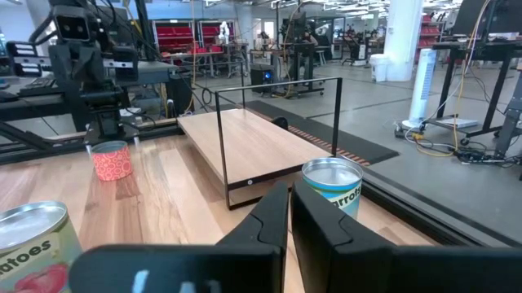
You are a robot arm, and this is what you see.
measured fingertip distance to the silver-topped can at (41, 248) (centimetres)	23
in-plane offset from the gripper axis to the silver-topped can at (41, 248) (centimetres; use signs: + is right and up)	(-20, -10)
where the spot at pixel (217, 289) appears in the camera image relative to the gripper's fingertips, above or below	below
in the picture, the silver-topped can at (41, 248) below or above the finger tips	below
